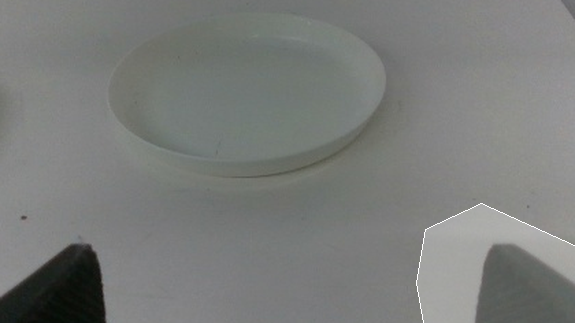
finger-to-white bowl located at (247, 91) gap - 31.8 cm
